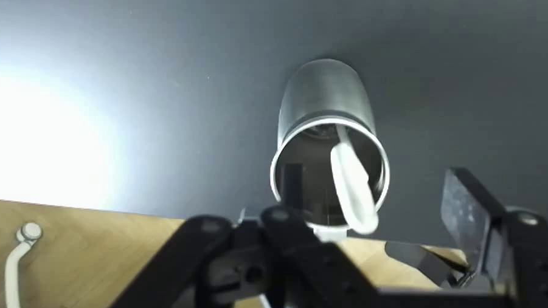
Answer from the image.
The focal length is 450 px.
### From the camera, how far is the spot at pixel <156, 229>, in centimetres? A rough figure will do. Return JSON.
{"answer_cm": 149}

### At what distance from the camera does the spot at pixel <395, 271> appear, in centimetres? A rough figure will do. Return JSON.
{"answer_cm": 145}

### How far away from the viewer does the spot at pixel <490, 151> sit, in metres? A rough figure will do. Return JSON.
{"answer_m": 0.53}

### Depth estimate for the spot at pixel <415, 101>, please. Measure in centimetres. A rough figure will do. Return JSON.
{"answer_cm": 52}

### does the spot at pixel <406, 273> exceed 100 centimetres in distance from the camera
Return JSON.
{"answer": true}

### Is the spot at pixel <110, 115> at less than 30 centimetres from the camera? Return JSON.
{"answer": false}

